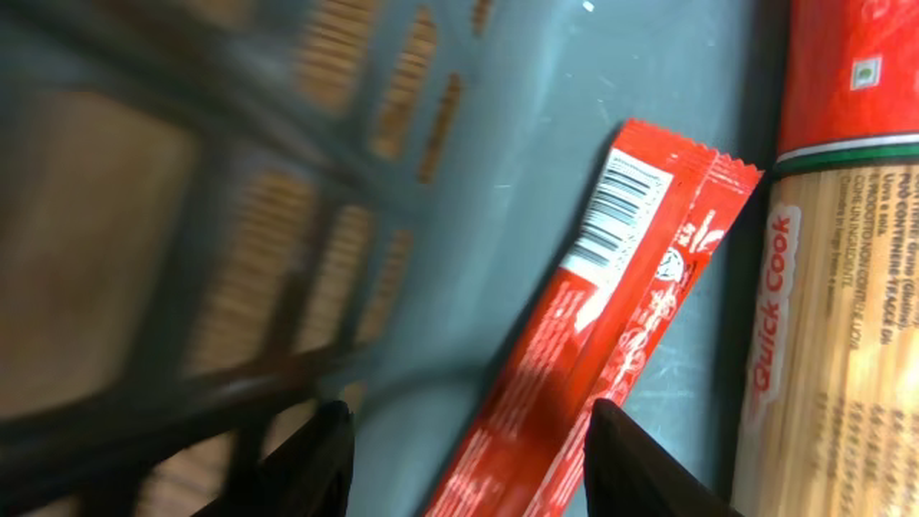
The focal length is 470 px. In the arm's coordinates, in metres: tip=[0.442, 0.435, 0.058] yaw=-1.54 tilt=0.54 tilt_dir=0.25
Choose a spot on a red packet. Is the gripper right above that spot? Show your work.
Red packet: pixel (675, 187)
Where the gripper would land: (470, 395)
Gap right in the image ≈ 0.050 m
Gap up in the image ≈ 0.052 m
Image right, in the arm's axes = (cos(yaw), sin(yaw)) = (cos(-1.54), sin(-1.54)) = (0.031, -1.000)
Image up, in the arm's axes = (-sin(yaw), cos(yaw)) = (1.000, 0.031)
Move = gap right × image right + gap up × image up = 0.050 × (0.031, -1.000) + 0.052 × (1.000, 0.031) = (0.054, -0.048) m
Target = tip + move = (0.442, 0.435) + (0.054, -0.048) = (0.496, 0.387) m
Distance to move = √(0.054² + (-0.048)²) = 0.072 m
Lined up (within 0.02 m)? 0.072 ≥ 0.02, so no
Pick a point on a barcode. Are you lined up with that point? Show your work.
Barcode: pixel (633, 184)
Where the gripper would land: (470, 395)
Gap right in the image ≈ 0.040 m
Gap up in the image ≈ 0.053 m
Image right, in the arm's axes = (cos(yaw), sin(yaw)) = (cos(-1.54), sin(-1.54)) = (0.031, -1.000)
Image up, in the arm's axes = (-sin(yaw), cos(yaw)) = (1.000, 0.031)
Move = gap right × image right + gap up × image up = 0.040 × (0.031, -1.000) + 0.053 × (1.000, 0.031) = (0.054, -0.038) m
Target = tip + move = (0.442, 0.435) + (0.054, -0.038) = (0.496, 0.397) m
Distance to move = √(0.054² + (-0.038)²) = 0.066 m
Lined up (within 0.02 m)? 0.066 ≥ 0.02, so no
